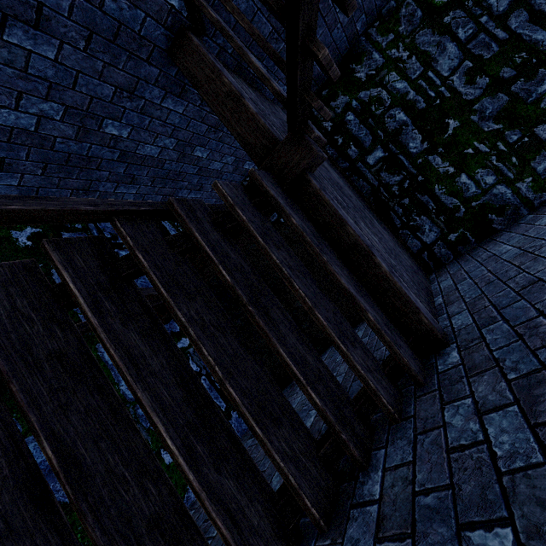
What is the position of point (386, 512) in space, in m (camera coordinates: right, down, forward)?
(0.54, 1.14, 1.30)

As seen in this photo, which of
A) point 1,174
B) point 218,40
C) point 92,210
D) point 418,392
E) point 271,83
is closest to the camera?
point 92,210

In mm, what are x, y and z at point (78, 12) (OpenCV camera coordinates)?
(-1601, -2150, 2252)

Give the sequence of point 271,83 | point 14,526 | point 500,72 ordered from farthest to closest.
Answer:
1. point 500,72
2. point 271,83
3. point 14,526

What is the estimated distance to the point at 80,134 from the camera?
3088 mm

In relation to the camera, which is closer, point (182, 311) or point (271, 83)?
point (182, 311)

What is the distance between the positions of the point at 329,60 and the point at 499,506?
2.28m

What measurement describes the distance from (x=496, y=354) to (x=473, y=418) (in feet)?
1.85

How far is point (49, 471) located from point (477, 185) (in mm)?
6460

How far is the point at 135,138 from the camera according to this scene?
3.58 meters

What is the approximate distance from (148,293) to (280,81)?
154 inches

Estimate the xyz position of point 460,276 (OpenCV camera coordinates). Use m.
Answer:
(2.51, 0.05, 3.67)

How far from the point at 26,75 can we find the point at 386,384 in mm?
3926

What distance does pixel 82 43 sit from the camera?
2.44 meters

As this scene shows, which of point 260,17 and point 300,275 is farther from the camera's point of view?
point 260,17

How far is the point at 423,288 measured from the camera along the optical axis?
3479 mm

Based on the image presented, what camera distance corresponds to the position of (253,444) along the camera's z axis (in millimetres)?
3305

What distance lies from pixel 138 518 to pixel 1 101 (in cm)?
339

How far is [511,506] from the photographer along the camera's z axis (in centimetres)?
98

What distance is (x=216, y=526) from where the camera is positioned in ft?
4.24

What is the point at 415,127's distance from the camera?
4625mm

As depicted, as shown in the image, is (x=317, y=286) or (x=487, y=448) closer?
(x=487, y=448)

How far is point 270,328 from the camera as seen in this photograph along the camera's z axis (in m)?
1.80
